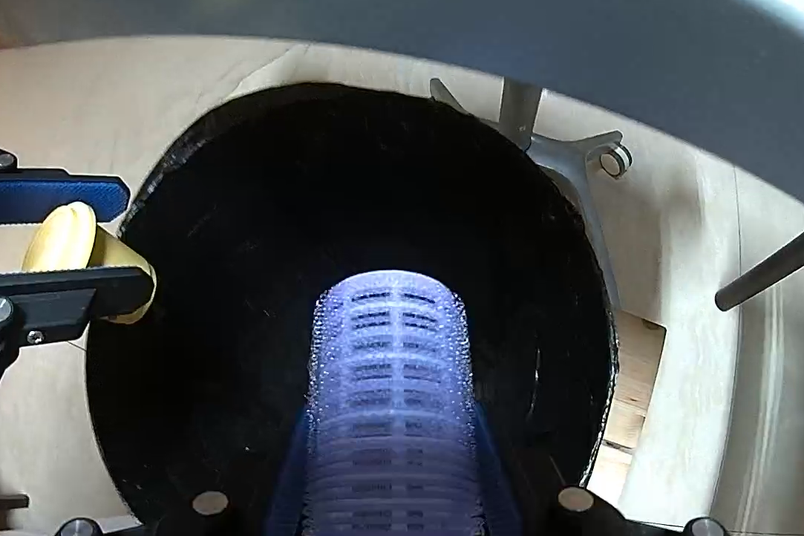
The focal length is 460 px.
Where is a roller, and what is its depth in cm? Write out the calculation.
Position in the image: (391, 401)
Edge pixels: (306, 412), (476, 414)
Size in pixels = √((476 - 306)² + (414 - 412)²) = 170 px
True size ≈ 4.1 cm
Distance from the camera = focal length × true size / size in pixels = 460 × 4.1 / 170 = 11.1 cm
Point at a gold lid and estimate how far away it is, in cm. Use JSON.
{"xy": [59, 246], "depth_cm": 10.3}
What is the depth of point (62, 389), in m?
0.866
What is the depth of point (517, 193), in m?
0.190
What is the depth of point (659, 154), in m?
0.890
